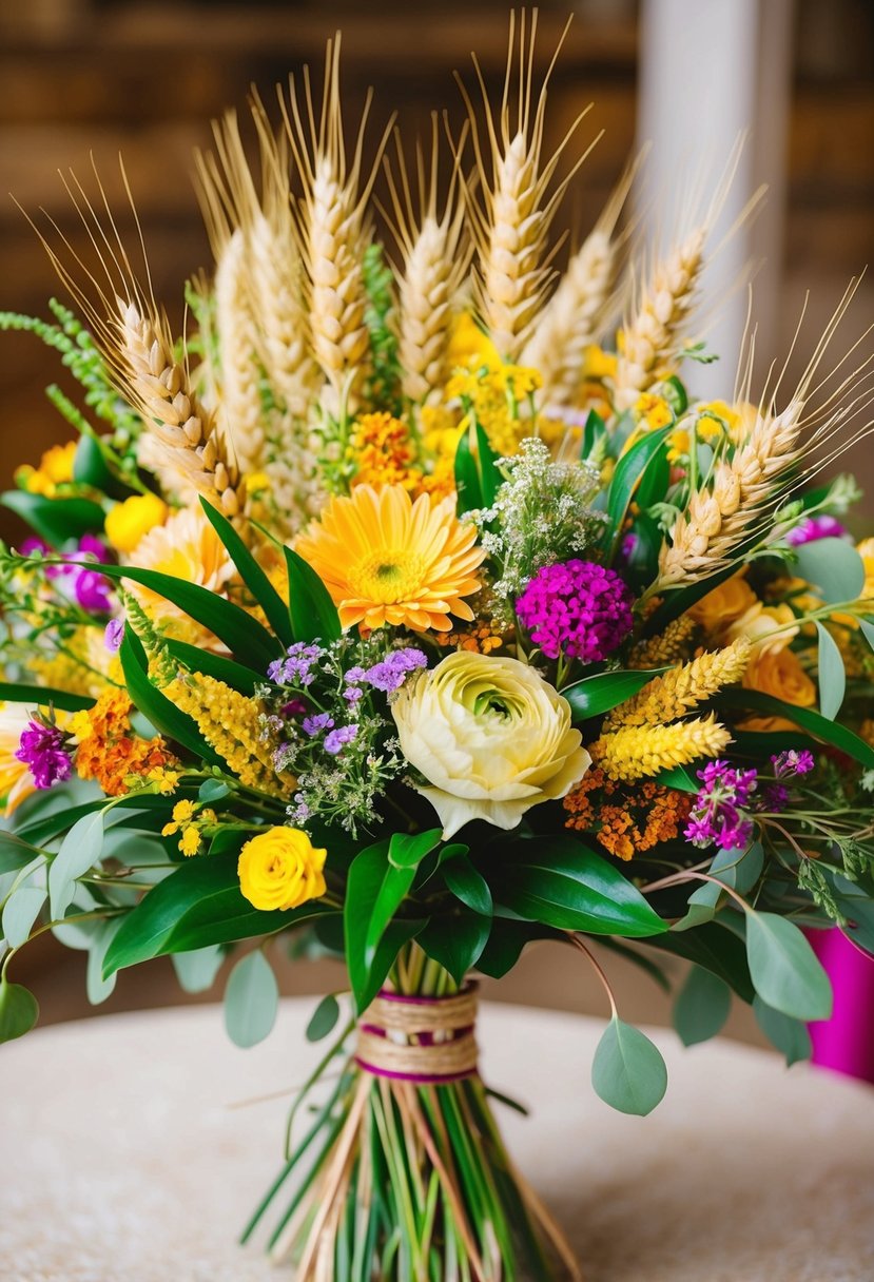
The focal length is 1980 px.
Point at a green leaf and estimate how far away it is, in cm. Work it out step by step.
Pixel: (196, 914)
Edge pixels: (112, 943), (325, 904)
Apparent size = √((325 - 112)² + (943 - 904)²) = 217 px
Real size ≈ 9.2 cm
Depth = focal length × real size / apparent size = 1980 × 9.2 / 217 = 83.9 cm
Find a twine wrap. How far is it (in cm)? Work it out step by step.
Pixel: (420, 1037)
Edge pixels: (357, 1043), (473, 1032)
Apparent size = √((473 - 357)² + (1043 - 1032)²) = 117 px
Real size ≈ 5.6 cm
Depth = focal length × real size / apparent size = 1980 × 5.6 / 117 = 94.8 cm
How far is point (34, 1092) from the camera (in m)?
1.21
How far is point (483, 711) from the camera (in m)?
0.82
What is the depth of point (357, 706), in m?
0.84
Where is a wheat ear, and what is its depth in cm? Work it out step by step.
Pixel: (333, 231)
Edge pixels: (328, 41), (346, 408)
Apparent size = √((346 - 328)² + (408 - 41)²) = 367 px
Real size ≈ 17.2 cm
Depth = focal length × real size / apparent size = 1980 × 17.2 / 367 = 92.8 cm
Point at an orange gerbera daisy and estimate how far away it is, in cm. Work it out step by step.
Pixel: (393, 558)
Edge pixels: (304, 532), (480, 583)
Apparent size = √((480 - 304)² + (583 - 532)²) = 183 px
Real size ≈ 7.9 cm
Depth = focal length × real size / apparent size = 1980 × 7.9 / 183 = 85.5 cm
